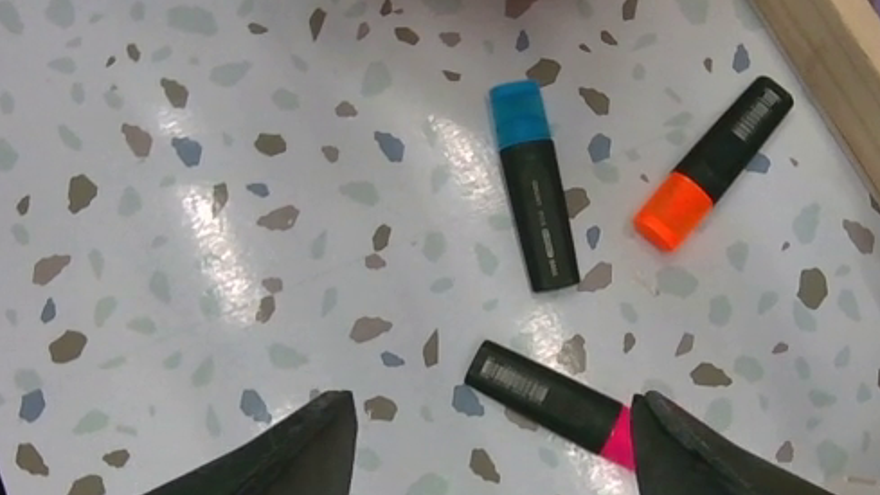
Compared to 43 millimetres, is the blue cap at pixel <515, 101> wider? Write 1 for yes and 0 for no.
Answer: 0
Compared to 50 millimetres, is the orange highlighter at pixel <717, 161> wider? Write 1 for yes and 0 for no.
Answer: 0
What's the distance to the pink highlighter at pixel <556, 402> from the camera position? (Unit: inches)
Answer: 13.1 inches
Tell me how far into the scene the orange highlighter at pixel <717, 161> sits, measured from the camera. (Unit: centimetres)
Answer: 35.0 centimetres
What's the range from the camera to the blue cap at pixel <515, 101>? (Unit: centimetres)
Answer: 35.0 centimetres
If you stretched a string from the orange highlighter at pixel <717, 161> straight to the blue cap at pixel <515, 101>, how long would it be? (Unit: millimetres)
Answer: 104 millimetres
